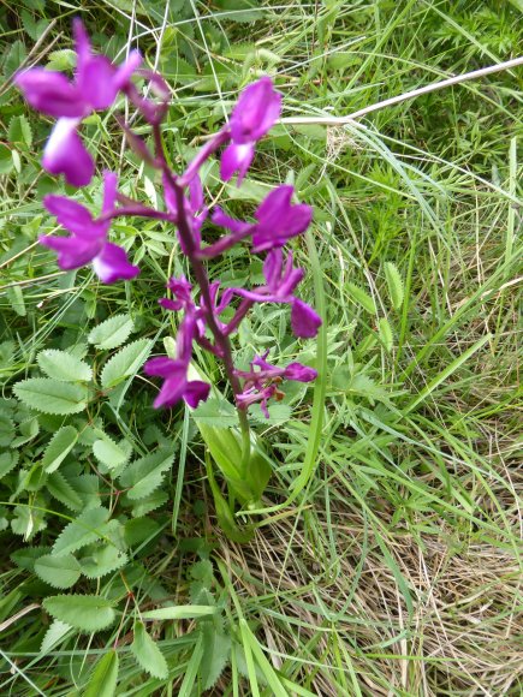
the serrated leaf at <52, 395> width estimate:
1.6 cm
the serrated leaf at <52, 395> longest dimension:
3.7 cm
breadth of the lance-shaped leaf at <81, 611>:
1.6 cm
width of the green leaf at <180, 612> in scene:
0.7 cm
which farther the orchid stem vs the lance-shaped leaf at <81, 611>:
the lance-shaped leaf
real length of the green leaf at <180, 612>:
3.4 cm
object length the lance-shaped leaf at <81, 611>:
3.4 cm
